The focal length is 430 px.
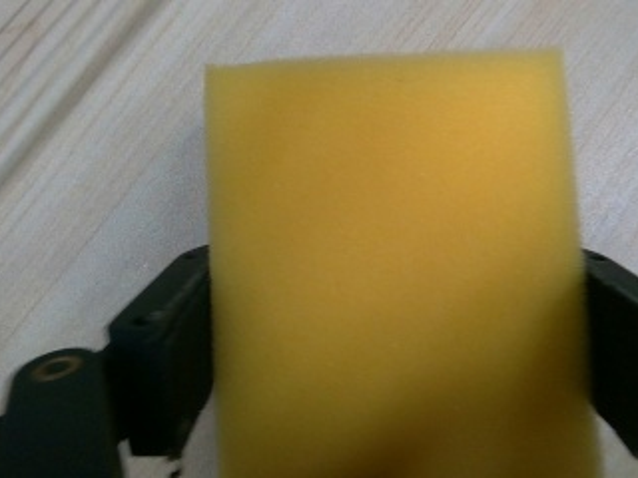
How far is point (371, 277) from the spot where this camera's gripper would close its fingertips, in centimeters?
4.3

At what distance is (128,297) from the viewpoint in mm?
114

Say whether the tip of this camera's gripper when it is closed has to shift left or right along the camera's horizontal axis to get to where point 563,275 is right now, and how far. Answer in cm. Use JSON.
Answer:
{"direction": "right", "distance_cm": 2.4}

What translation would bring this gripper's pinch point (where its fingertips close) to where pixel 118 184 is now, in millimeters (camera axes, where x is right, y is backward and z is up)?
(-69, -2, 22)

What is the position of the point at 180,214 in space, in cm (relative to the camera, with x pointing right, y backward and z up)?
(-3.5, -11.4, 0.6)

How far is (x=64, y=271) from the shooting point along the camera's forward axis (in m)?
0.115

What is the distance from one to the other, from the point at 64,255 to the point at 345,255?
0.082m

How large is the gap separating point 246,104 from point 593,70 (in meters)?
0.094

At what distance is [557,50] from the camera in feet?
0.358

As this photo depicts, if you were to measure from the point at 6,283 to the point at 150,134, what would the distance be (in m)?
0.053

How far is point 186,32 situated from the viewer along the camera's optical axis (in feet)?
0.378

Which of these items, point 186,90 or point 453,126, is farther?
point 186,90

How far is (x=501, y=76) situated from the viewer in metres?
0.071

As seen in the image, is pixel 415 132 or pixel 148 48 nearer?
pixel 415 132

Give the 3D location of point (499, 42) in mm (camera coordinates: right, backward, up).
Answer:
(47, -110, 52)

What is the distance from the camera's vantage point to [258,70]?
2.91 inches

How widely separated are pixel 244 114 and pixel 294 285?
30mm

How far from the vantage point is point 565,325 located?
0.232 ft

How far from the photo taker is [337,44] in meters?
0.113

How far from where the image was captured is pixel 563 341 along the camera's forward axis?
7.0 centimetres

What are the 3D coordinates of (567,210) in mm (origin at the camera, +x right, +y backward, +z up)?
(43, -71, 5)

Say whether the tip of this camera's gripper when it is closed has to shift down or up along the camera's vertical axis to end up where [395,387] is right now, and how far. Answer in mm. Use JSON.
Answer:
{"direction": "down", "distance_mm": 17}

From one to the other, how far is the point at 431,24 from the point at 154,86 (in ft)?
0.243
